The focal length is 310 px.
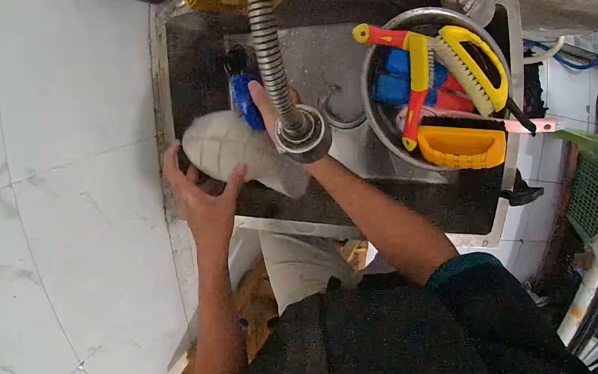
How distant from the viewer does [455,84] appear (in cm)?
36.3

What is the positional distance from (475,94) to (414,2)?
0.165 m

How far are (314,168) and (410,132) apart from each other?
137 mm

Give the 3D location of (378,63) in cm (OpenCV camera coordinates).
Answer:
(10.9, -16.1, 37.7)

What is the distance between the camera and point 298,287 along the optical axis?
55.1 centimetres

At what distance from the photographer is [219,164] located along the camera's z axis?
41.0 cm

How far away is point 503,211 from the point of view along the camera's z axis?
41.8 centimetres

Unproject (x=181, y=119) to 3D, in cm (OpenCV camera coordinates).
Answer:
(-20.6, -12.1, 50.6)

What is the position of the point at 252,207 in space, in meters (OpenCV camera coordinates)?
(-0.101, 0.045, 0.668)

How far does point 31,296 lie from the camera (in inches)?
10.59

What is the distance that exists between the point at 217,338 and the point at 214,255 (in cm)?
11.7

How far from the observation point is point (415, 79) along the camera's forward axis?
36.0 cm

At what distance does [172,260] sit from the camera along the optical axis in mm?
596

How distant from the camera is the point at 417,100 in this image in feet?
1.186

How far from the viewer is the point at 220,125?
407 millimetres
